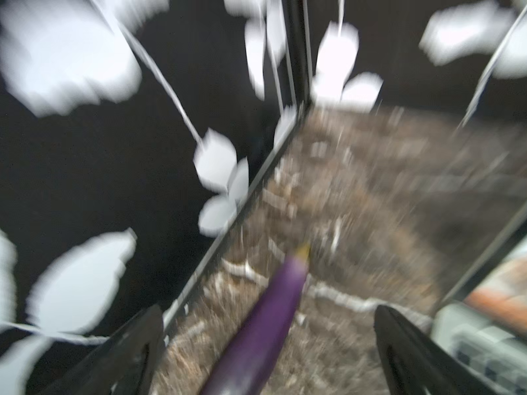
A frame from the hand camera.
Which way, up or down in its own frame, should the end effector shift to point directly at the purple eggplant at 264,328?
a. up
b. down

b

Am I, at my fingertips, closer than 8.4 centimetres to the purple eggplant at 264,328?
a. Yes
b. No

b

